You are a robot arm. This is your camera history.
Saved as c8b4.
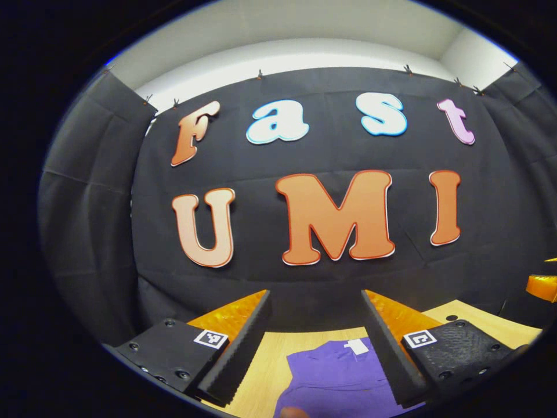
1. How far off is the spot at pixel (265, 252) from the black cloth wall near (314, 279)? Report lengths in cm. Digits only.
20.0
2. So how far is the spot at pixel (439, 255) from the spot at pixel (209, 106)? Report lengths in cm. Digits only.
122.2
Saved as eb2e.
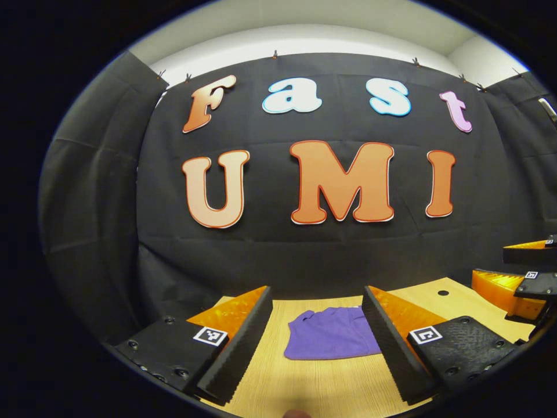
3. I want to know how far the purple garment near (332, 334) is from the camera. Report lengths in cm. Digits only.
47.4
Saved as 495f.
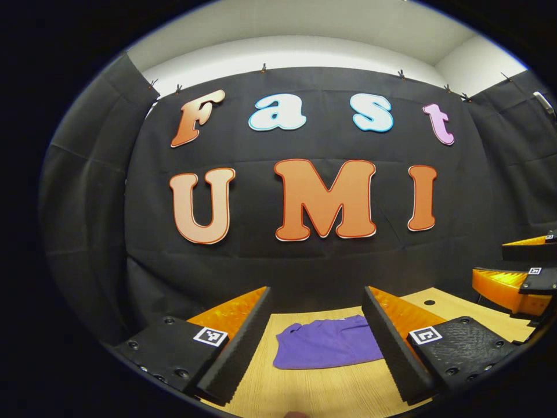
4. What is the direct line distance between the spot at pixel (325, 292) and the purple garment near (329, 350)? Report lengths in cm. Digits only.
30.1
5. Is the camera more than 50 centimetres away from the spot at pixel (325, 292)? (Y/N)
Y
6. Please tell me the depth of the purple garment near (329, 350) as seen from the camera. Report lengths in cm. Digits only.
42.2
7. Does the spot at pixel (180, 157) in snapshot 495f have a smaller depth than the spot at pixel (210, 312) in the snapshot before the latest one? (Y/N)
N
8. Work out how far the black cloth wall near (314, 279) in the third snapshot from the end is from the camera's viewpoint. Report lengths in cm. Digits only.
58.4
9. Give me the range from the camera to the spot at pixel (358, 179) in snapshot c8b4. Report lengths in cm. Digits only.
53.6
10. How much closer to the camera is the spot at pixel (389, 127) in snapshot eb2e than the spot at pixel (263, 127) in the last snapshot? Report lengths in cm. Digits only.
15.6
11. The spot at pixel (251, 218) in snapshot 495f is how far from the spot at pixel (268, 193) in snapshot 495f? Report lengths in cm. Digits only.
12.4
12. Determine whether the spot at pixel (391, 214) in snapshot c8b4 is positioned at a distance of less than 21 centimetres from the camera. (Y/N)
N
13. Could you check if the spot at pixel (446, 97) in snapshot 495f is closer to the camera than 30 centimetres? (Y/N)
N
